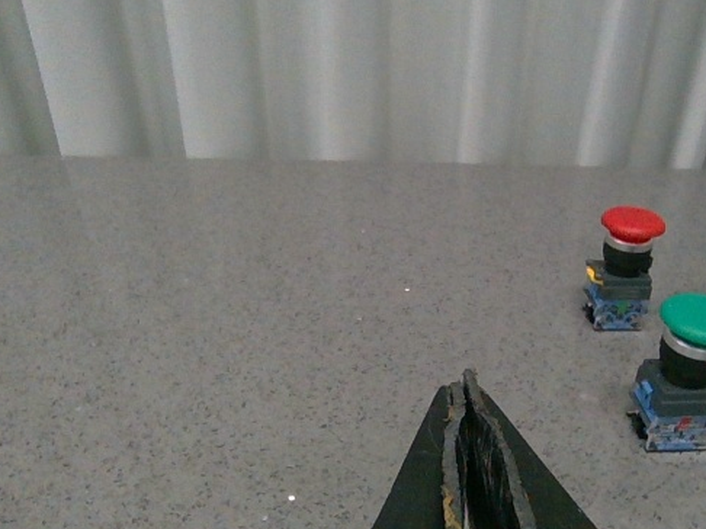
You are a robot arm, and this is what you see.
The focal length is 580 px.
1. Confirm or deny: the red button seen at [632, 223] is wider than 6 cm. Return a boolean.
False
